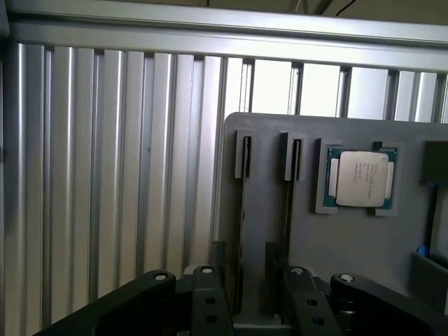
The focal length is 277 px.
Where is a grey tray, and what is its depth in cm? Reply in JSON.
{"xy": [349, 245], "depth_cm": 22.5}
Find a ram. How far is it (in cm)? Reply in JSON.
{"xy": [242, 232], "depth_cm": 21.8}
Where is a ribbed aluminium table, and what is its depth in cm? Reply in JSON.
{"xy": [105, 174], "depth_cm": 22.8}
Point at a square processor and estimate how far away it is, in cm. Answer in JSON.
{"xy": [360, 179], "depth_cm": 20.7}
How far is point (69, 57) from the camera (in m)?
0.220
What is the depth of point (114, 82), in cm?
22.3
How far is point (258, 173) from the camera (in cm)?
22.0
